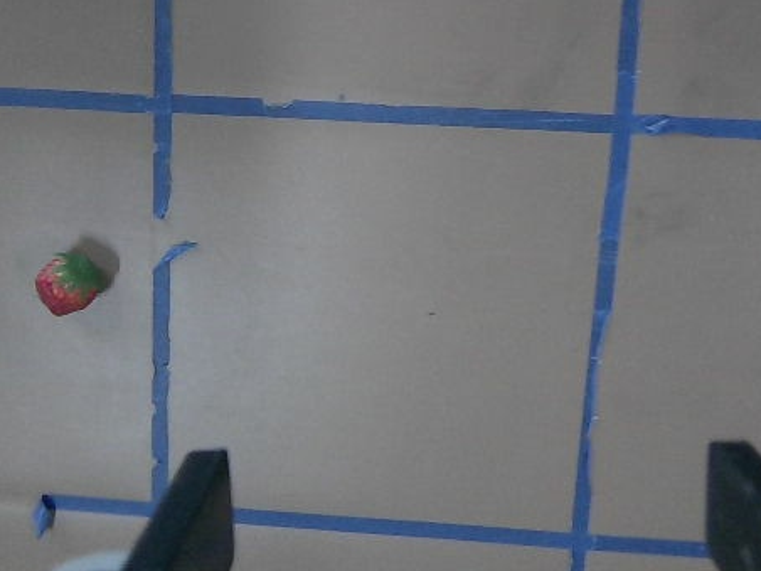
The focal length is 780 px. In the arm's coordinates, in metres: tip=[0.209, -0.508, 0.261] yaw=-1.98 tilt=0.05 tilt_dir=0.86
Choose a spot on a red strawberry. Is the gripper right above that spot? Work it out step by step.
Red strawberry: pixel (71, 282)
Spot straight below the gripper: (457, 245)
Offset right in the image: about -0.205 m
Offset up in the image: about -0.013 m
Image right, in the arm's axes = (cos(yaw), sin(yaw)) = (cos(-1.98), sin(-1.98)) = (-0.398, -0.917)
Image up, in the arm's axes = (-sin(yaw), cos(yaw)) = (0.917, -0.398)
Move = offset right * image right + offset up * image up = -0.205 * (-0.398, -0.917) + (-0.013) * (0.917, -0.398) = (0.070, 0.193) m
New position = tip + move = (0.209, -0.508) + (0.070, 0.193) = (0.279, -0.315) m
Distance to move = sqrt(0.070^2 + 0.193^2) = 0.205 m
Lined up (within 0.02 m)? 0.205 >= 0.02, so no
